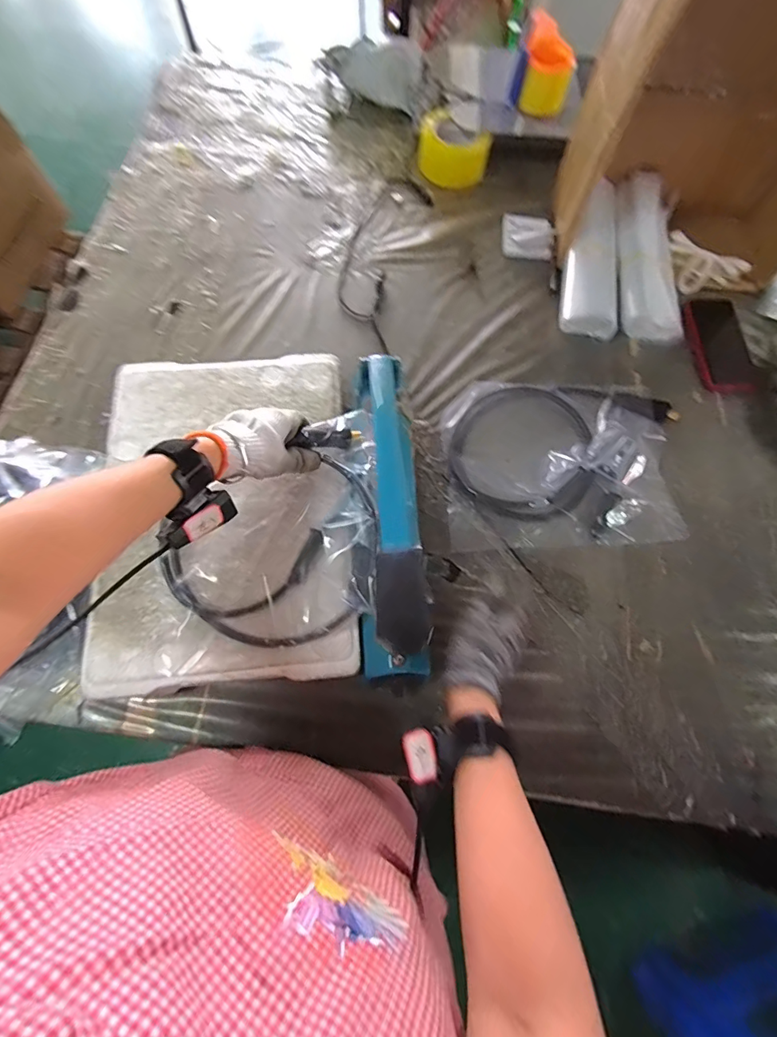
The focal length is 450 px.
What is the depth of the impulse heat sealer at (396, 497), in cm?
47.2
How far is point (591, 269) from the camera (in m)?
0.701
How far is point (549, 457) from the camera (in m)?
0.609
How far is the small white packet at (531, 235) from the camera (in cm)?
76.2
